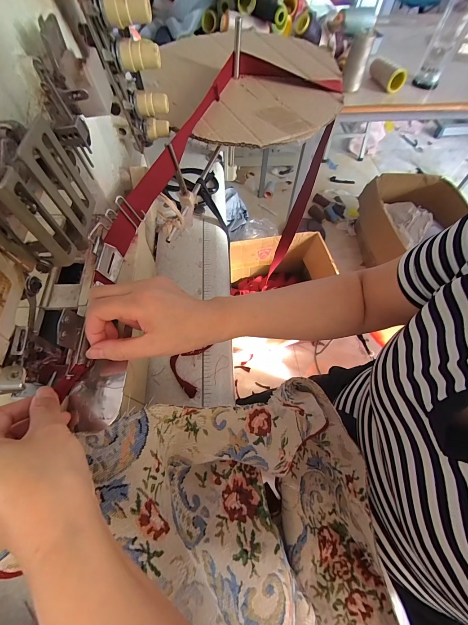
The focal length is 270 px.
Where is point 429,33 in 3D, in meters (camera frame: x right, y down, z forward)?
(0.515, -0.737, 0.709)

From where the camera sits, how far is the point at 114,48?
0.244 meters

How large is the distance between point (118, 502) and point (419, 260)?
34.2 cm

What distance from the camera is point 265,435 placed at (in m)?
0.312

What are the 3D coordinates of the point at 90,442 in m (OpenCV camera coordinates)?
(-0.120, 0.108, 0.224)

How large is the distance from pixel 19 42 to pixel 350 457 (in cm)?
47.3

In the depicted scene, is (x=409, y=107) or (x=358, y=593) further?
(x=409, y=107)

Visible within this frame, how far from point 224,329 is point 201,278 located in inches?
6.76

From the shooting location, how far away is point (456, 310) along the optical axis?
0.688 ft

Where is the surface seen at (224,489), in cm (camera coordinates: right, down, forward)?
(-1.0, 19.2, 29.2)

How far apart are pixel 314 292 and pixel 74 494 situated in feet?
0.909

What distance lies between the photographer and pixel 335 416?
0.372 meters

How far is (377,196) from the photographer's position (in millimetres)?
1167

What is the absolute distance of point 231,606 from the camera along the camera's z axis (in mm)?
247

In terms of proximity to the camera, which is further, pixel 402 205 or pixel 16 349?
pixel 402 205

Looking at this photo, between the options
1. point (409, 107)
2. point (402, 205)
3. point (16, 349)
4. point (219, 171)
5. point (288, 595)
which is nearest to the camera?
point (16, 349)

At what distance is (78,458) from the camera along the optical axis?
168 millimetres

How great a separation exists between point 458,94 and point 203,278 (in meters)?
0.803

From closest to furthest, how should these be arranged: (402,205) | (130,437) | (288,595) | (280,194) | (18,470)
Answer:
(18,470)
(130,437)
(288,595)
(402,205)
(280,194)

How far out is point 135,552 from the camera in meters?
0.200

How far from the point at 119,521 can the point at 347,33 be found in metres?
0.987

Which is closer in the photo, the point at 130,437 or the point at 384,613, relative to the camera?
the point at 130,437

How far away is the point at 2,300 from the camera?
165mm
